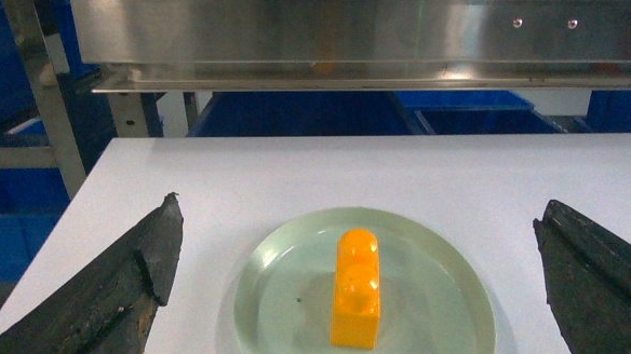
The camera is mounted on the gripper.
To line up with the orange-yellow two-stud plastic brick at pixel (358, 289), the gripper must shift right.
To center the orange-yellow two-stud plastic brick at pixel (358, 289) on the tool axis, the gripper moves 0.019 m right and 0.161 m down.
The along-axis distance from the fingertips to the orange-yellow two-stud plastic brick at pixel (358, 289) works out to 0.110 m.
